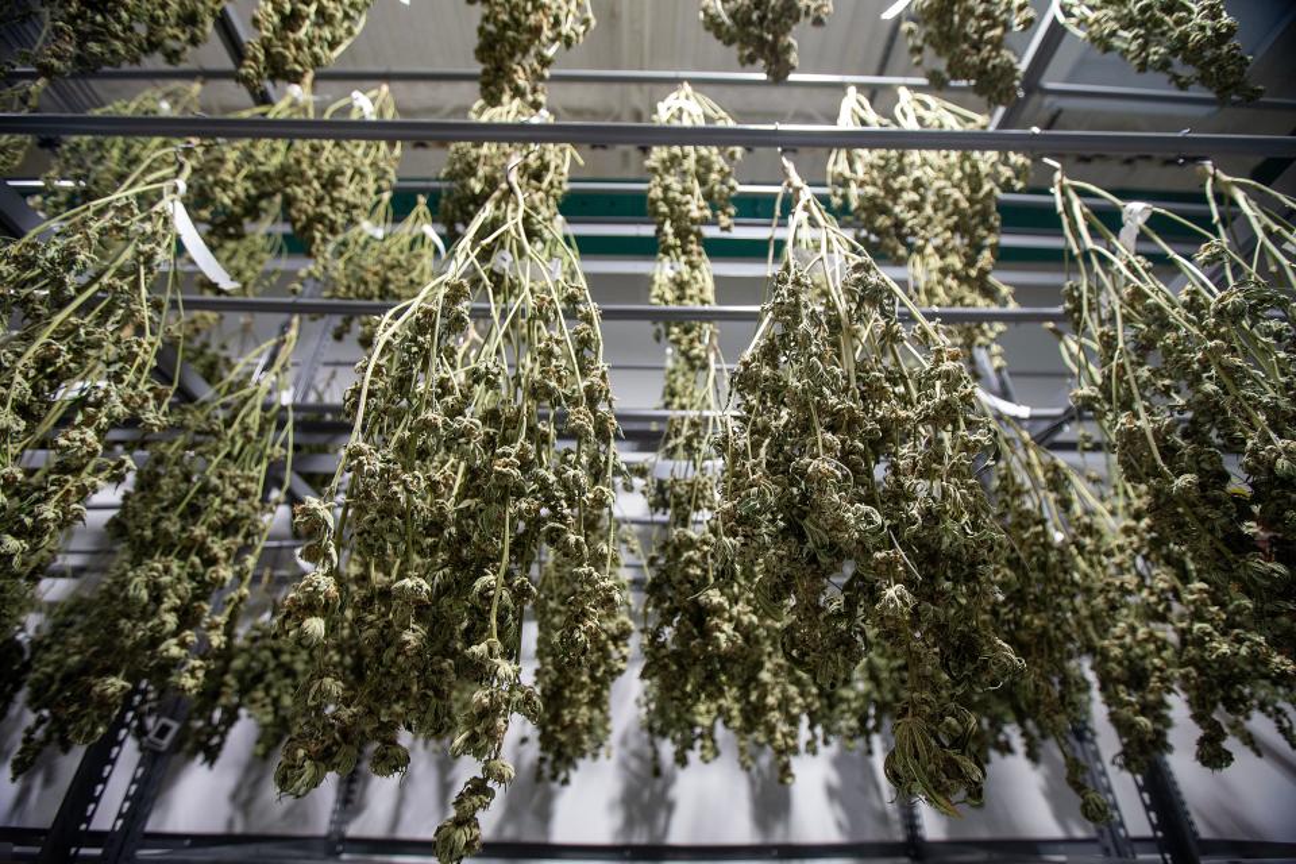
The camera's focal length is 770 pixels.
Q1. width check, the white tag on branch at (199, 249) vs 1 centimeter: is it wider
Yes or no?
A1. Yes

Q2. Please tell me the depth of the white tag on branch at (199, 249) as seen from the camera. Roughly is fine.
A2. Depth: 37 inches.

